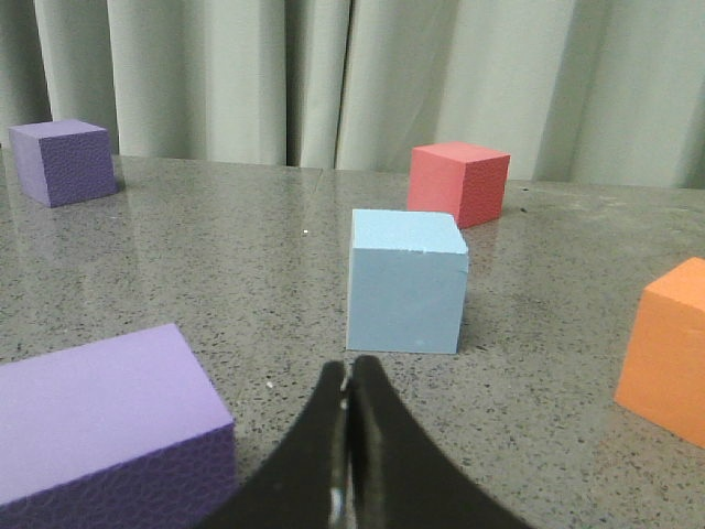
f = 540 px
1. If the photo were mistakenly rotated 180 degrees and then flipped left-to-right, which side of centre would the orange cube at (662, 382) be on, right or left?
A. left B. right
B. right
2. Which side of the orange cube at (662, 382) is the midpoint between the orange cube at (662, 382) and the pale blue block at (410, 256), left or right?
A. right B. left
B. left
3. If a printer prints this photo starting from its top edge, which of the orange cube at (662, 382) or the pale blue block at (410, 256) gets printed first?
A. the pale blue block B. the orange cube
A. the pale blue block
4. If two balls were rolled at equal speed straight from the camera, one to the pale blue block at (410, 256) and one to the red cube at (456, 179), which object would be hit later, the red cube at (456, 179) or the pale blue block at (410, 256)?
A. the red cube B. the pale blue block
A. the red cube
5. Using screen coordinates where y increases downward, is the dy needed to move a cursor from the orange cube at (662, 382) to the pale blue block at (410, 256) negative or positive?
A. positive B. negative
B. negative
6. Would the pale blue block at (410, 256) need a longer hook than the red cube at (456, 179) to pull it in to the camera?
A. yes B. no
B. no
